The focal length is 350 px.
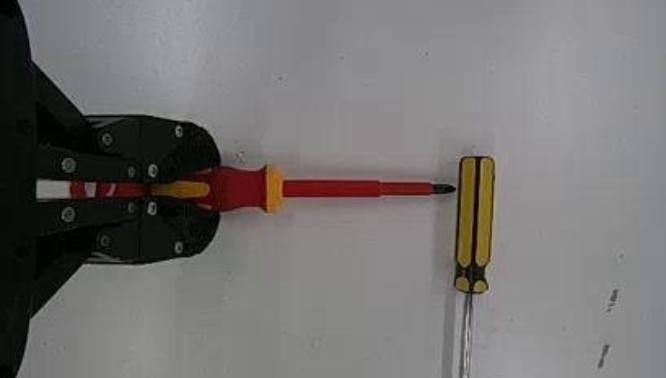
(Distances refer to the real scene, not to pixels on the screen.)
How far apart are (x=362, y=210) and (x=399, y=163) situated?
3.4 centimetres

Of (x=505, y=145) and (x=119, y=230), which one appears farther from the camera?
(x=505, y=145)

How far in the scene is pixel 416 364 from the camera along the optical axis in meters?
0.202

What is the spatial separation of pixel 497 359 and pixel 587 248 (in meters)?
0.087

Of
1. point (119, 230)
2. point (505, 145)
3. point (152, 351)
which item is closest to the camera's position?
point (119, 230)

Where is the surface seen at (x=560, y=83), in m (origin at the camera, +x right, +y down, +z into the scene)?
(0.138, -0.064, 0.212)

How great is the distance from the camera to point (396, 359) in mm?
201

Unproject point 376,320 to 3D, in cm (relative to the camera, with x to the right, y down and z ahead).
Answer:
(2.5, 7.4, 20.0)

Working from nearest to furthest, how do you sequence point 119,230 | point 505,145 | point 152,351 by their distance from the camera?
point 119,230 → point 152,351 → point 505,145

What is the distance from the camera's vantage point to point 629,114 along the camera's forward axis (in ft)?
0.712

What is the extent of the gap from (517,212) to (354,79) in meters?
0.124

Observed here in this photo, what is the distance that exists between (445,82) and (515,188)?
7.5 cm

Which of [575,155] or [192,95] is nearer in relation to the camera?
[192,95]

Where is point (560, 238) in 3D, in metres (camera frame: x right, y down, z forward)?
(0.138, 0.030, 0.212)

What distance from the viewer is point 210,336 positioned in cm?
19.0

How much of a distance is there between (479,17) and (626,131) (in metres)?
0.116

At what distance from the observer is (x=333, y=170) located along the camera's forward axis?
19.8 cm

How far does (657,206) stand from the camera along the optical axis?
8.61 inches

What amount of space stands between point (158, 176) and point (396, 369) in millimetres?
163

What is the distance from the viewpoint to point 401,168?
202 millimetres

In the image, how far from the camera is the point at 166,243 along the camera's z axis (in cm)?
15.0

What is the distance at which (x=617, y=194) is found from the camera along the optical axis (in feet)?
0.708

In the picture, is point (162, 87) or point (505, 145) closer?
point (162, 87)
